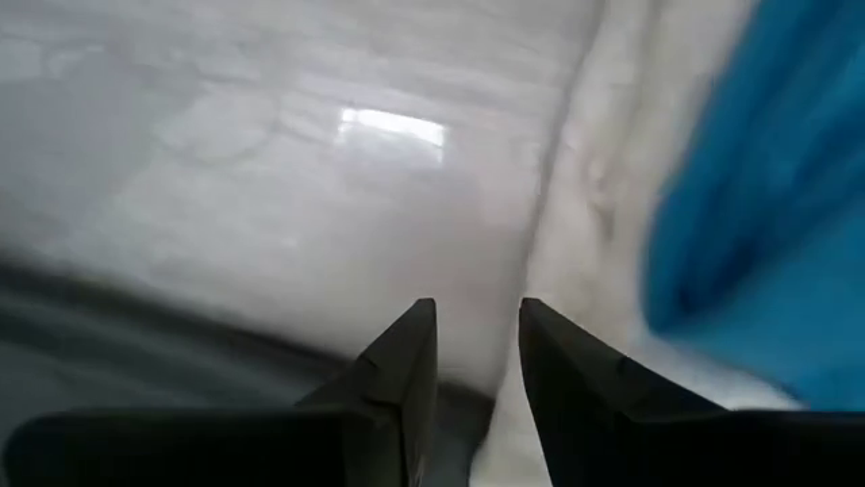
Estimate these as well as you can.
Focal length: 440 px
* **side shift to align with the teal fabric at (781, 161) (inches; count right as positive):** 5
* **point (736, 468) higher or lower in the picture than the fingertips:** lower
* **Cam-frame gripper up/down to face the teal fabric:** up
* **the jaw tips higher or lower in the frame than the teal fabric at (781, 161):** lower
